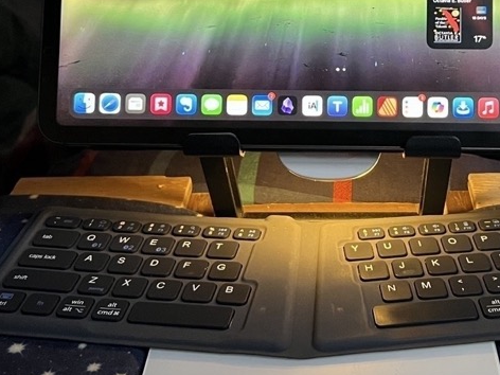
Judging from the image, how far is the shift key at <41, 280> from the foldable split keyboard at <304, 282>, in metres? About 0.113 m, straight-line.
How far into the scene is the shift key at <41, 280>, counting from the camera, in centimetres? About 46.3 cm.
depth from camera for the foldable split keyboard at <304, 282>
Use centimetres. Looks like 46.6 cm.
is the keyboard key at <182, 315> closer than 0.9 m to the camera Yes.
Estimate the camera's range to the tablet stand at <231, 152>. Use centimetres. Approximately 50.5 cm.
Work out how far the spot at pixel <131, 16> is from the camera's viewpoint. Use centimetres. I'd estimate 51.0 cm.
